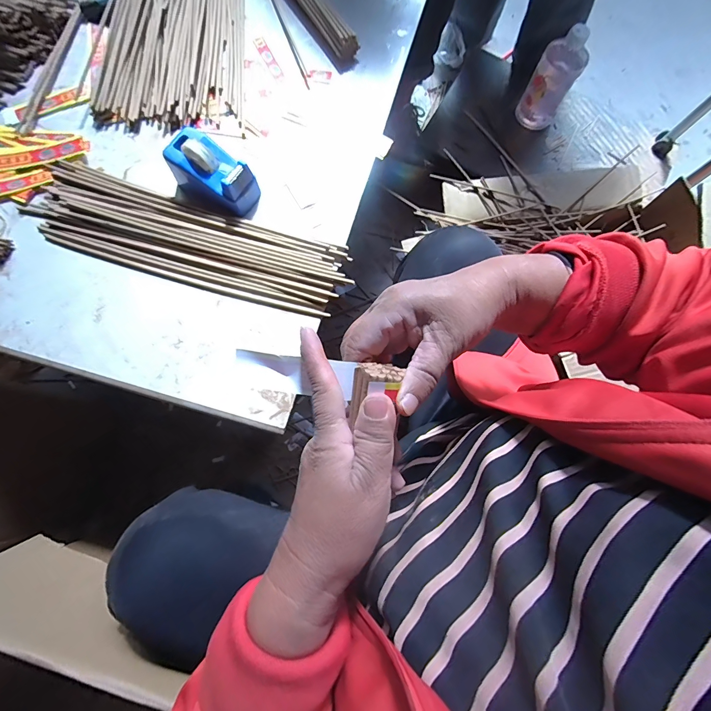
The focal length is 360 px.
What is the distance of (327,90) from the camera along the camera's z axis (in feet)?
1.65

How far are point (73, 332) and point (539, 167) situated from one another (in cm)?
99.8

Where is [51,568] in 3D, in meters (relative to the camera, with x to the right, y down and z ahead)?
(-0.380, 0.266, 0.450)

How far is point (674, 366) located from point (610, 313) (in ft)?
0.16

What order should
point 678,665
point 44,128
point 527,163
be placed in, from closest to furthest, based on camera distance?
point 678,665 → point 44,128 → point 527,163

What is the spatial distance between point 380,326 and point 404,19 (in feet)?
1.94

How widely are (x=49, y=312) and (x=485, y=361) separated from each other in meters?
0.50

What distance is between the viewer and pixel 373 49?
0.53 metres

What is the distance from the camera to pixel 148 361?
1.321ft

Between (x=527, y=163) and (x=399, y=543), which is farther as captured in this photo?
(x=527, y=163)

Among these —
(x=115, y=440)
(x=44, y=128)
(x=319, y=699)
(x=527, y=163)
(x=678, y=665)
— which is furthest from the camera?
(x=527, y=163)

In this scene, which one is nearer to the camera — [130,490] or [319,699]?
[319,699]

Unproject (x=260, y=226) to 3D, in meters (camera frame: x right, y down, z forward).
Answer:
(-0.116, -0.158, 0.441)

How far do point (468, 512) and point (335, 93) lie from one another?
1.805ft

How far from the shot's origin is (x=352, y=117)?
0.49m

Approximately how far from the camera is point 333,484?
0.19 meters

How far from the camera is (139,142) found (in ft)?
1.55

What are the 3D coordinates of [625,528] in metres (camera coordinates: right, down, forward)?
(0.112, 0.072, 0.149)

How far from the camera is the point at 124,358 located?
0.40 meters

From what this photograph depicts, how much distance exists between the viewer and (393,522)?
238mm

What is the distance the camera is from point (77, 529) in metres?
0.70

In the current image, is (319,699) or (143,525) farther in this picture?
(143,525)

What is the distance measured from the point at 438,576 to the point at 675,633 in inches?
3.69
